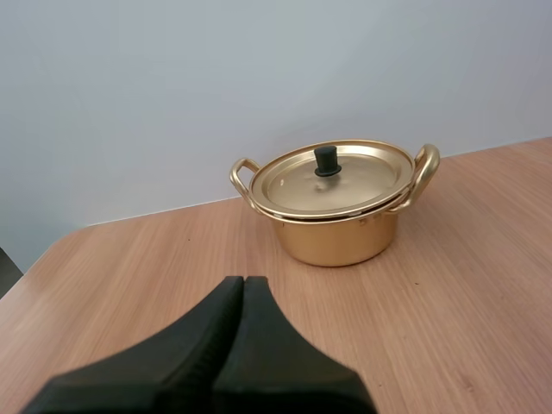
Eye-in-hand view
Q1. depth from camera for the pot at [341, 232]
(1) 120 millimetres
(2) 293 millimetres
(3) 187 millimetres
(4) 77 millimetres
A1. 2

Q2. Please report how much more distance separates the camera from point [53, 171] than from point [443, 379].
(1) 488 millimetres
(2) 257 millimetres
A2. 2

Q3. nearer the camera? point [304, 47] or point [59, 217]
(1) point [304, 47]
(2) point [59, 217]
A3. 1

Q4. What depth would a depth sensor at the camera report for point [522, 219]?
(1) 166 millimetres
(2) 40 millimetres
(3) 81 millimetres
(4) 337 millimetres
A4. 4

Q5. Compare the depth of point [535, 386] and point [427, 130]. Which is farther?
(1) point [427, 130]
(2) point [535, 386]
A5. 1

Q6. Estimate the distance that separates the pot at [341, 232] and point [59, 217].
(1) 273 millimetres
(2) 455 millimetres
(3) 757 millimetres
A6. 2

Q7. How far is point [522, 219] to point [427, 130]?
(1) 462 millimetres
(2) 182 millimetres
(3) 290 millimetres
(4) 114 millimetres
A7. 2

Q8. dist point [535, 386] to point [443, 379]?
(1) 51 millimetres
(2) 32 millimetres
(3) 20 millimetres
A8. 1

